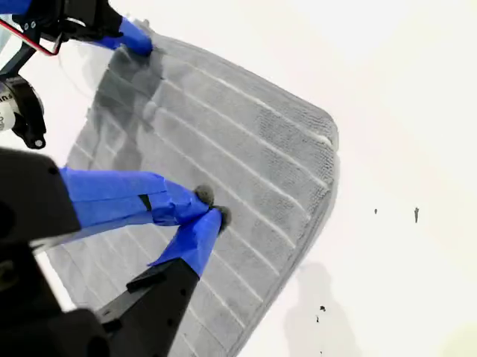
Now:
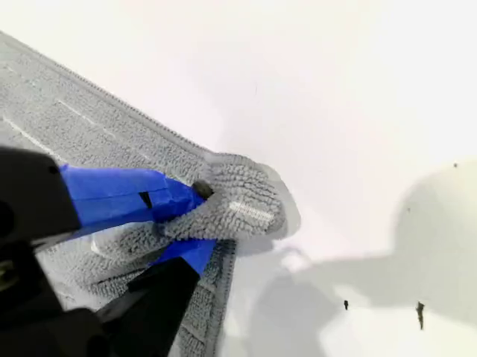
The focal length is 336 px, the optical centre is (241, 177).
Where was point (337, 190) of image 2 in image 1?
[402, 168]
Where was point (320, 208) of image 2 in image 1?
[390, 177]
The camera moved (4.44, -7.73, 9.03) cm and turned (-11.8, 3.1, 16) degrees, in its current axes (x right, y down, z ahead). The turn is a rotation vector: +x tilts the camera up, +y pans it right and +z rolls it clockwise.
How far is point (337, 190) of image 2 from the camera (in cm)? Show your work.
In image 1: (402, 168)
Lens distortion: small
Without the rotation = (402, 168) rotated by (11.8, -3.1, -16) degrees = (368, 56)
Disparity in y = 56 - 190 = -134 px
Pixels from centre = 56 - 177 = -121 px
Depth = (focal length * move down - pixels from centre * move ahead) / disparity = (336 * (-7.73) - (-121) * 9.03) / (-134) = (-2597.28 - (-1092.63)) / (-134) = -1504.65 / (-134) = 11.2 cm
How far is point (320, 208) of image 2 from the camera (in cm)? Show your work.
In image 1: (390, 177)
Lens distortion: small
Without the rotation = (390, 177) rotated by (11.8, -3.1, -16) degrees = (358, 69)
Disparity in y = 69 - 208 = -139 px
Pixels from centre = 69 - 177 = -108 px
Depth = (focal length * move down - pixels from centre * move ahead) / disparity = (336 * (-7.73) - (-108) * 9.03) / (-139) = (-2597.28 - (-975.24)) / (-139) = -1622.04 / (-139) = 11.7 cm
